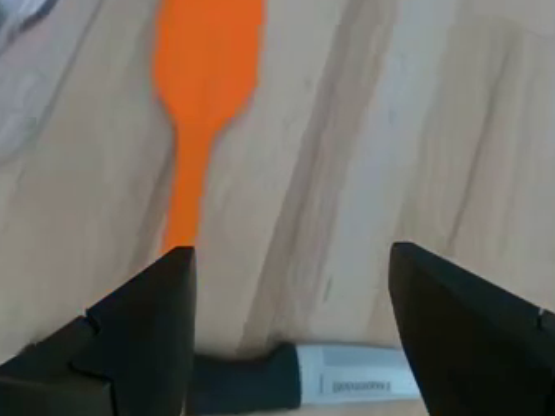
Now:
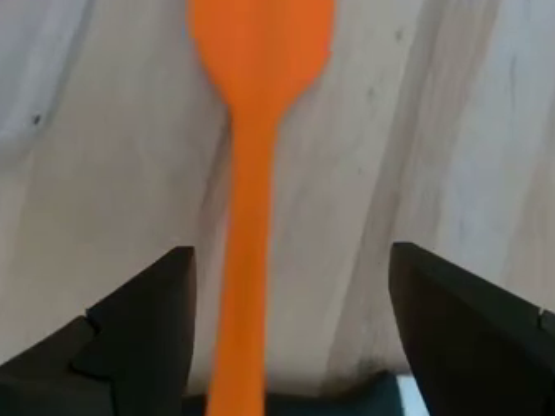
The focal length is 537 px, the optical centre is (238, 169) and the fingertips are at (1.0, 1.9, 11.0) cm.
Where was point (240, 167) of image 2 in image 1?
[179, 171]
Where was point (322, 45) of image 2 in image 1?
[247, 85]
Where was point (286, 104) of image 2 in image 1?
[217, 126]
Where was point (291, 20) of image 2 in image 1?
[225, 66]
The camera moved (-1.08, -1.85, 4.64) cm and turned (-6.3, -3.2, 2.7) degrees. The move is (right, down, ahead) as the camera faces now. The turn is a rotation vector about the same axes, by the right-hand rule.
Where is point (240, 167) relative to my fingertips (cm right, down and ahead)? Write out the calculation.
In image 1: (179, 171)
Lens distortion: small
Corrected for the turn = (179, 171) rotated by (6.3, 3.2, -2.7) degrees = (208, 114)
Parallax in y = 114 - 167 = -53 px
Pixels from centre = 114 - 169 = -55 px
Depth = (focal length * move down - pixels from centre * move ahead) / parallax = (537 * (-1.85) - (-55) * 4.64) / (-53) = (-993.45 - (-255.2)) / (-53) = -738.25 / (-53) = 13.9 cm
Right of the camera = (x - centre x) * depth / focal length = (240 - 238) * 13.9 / 537 = 0.1 cm
Down from the camera = (y - centre y) * depth / focal length = (167 - 169) * 13.9 / 537 = -0.1 cm
Offset = (right, down, depth) - fingertips = (0.1, -0.1, 13.9) - (1.0, 1.9, 11.0) = (-0.9, -2.0, 2.9) cm
If I closed now, would that point be between the fingertips? no
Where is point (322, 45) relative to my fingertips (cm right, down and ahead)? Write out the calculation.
In image 1: (247, 85)
Lens distortion: small
Corrected for the turn = (247, 85) rotated by (6.3, 3.2, -2.7) degrees = (272, 22)
Parallax in x = 272 - 322 = -50 px
Pixels from centre = 272 - 238 = 34 px
Depth = (focal length * move right - pixels from centre * move ahead) / parallax = (537 * (-1.08) - 34 * 4.64) / (-50) = (-579.96 - 157.76) / (-50) = -737.72 / (-50) = 14.8 cm
Right of the camera = (x - centre x) * depth / focal length = (322 - 238) * 14.8 / 537 = 2.3 cm
Down from the camera = (y - centre y) * depth / focal length = (45 - 169) * 14.8 / 537 = -3.4 cm
Offset = (right, down, depth) - fingertips = (2.3, -3.4, 14.8) - (1.0, 1.9, 11.0) = (1.3, -5.3, 3.8) cm
If I closed now, would that point be between the fingertips? no
